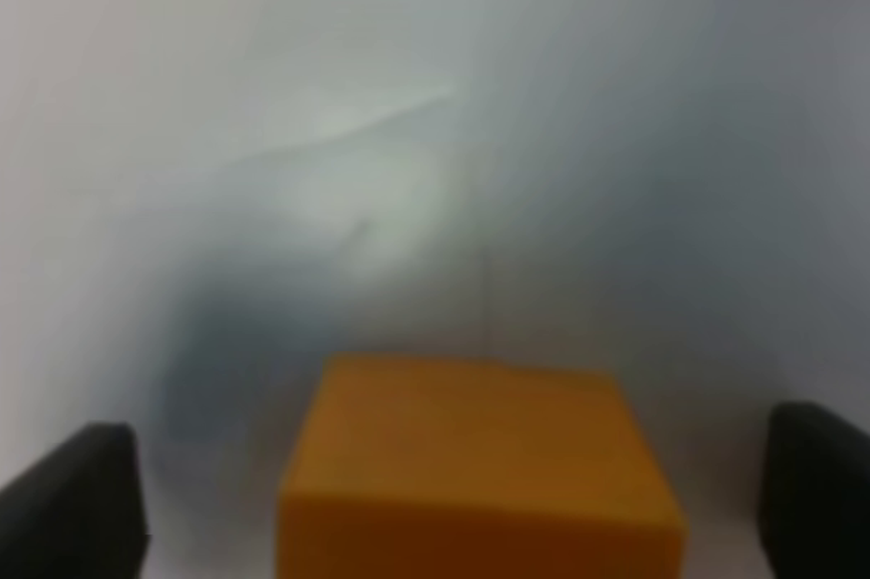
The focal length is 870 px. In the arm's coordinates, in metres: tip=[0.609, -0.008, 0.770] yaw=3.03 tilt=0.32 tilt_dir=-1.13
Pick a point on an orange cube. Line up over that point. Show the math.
Orange cube: at (477, 466)
Where the gripper would land: (432, 455)
Error right in the image: about 0.008 m
Error up in the image: about 0.010 m
Image right, in the arm's axes = (cos(yaw), sin(yaw)) = (cos(3.03), sin(3.03)) = (-0.994, 0.111)
Image up, in the arm's axes = (-sin(yaw), cos(yaw)) = (-0.111, -0.994)
Move = error right * image right + error up * image up = 0.008 * (-0.994, 0.111) + 0.010 * (-0.111, -0.994) = (-0.009, -0.009) m
Target = tip + move = (0.609, -0.008) + (-0.009, -0.009) = (0.600, -0.017) m
Distance to move = sqrt((-0.009)^2 + (-0.009)^2) = 0.013 m
Already lined up (within 0.02 m)? 0.013 < 0.02, so yes
